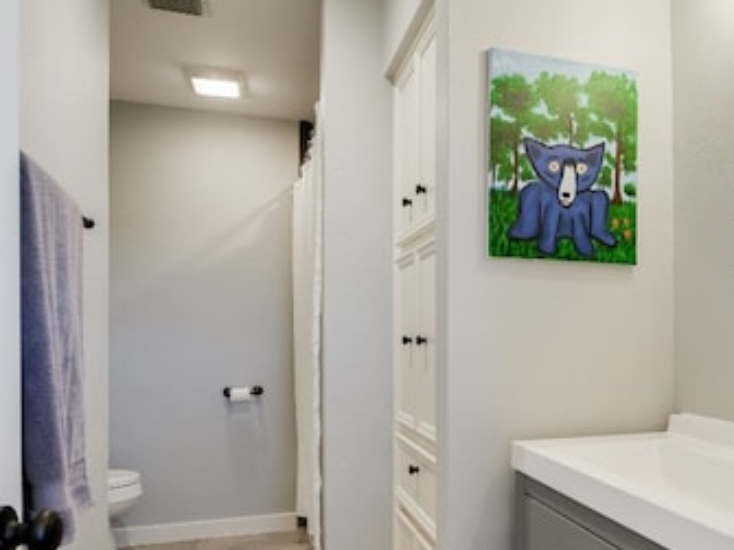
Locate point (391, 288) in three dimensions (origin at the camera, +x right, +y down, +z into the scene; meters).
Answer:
(0.11, 0.06, 2.36)

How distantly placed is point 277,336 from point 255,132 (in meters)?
1.29

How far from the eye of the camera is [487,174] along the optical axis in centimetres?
152

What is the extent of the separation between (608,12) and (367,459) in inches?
67.5

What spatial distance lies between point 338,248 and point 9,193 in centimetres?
151

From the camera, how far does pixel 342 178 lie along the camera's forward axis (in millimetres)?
2359

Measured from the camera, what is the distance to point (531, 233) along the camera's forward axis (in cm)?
151

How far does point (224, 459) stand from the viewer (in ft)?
12.3

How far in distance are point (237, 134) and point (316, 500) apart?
2.38 m

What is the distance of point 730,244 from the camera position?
4.50 feet

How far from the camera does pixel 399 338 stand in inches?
87.4

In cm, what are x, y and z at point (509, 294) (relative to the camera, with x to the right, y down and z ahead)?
(38, 5, 151)

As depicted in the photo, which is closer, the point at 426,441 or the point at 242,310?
the point at 426,441

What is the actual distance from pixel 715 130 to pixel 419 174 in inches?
36.4

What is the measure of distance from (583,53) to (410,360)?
1105 mm

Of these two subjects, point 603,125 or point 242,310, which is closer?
point 603,125

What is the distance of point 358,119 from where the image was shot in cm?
240

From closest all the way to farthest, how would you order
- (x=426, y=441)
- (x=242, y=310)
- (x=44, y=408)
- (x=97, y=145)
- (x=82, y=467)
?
(x=44, y=408) < (x=82, y=467) < (x=426, y=441) < (x=97, y=145) < (x=242, y=310)

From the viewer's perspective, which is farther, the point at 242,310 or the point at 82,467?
the point at 242,310

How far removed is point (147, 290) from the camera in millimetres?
3833

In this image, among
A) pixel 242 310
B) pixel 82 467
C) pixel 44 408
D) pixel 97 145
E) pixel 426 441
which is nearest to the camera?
pixel 44 408

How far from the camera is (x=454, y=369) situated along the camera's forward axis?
1.47 metres

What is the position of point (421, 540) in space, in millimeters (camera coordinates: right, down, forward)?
(179, 845, 1816)
